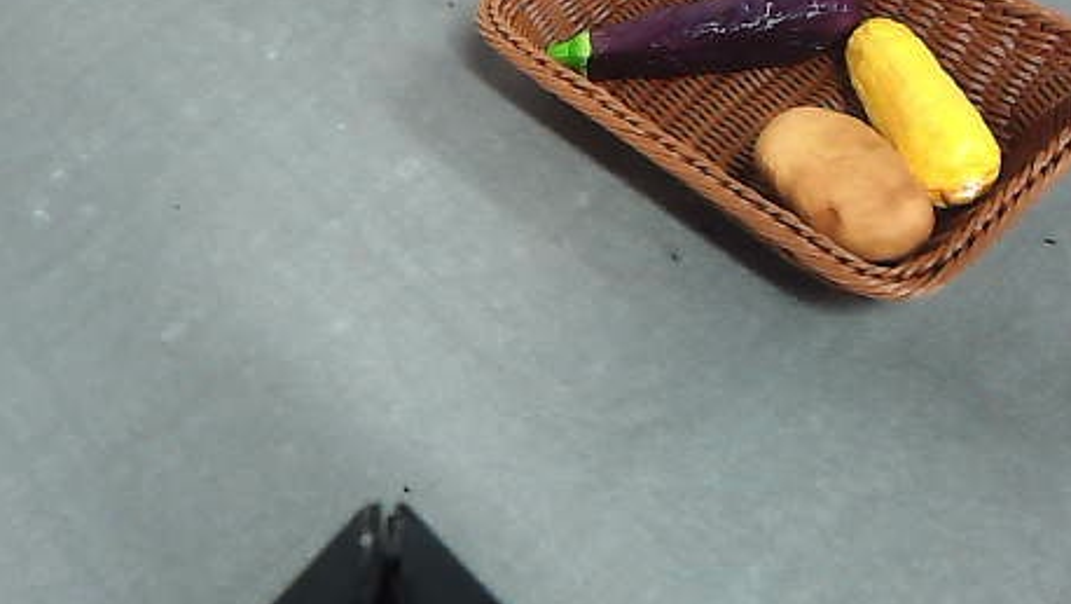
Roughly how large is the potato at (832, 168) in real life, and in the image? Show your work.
Physical size ≈ 9.4 cm
Opposite edges: (775, 119), (920, 244)
Size in the image = √((920 − 775)² + (244 − 119)²) = 191 px
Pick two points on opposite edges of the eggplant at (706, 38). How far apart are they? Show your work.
Physical size ≈ 3.6 cm
Opposite edges: (698, 4), (714, 70)
Size in the image = √((714 − 698)² + (70 − 4)²) = 68 px
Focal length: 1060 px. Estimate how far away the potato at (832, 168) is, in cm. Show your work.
Depth = focal length × physical size / size in the image = 1060 × 9.4 / 191 = 52.2 cm
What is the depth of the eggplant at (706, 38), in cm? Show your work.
Depth = focal length × physical size / size in the image = 1060 × 3.6 / 68 = 56.1 cm
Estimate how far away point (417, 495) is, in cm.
52.1
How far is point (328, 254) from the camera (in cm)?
60.8
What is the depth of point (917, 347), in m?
0.52
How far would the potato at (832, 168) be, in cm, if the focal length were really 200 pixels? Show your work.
Depth = focal length × physical size / size in the image = 200 × 9.4 / 191 = 9.8 cm
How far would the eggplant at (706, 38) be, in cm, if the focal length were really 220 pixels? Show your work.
Depth = focal length × physical size / size in the image = 220 × 3.6 / 68 = 11.6 cm
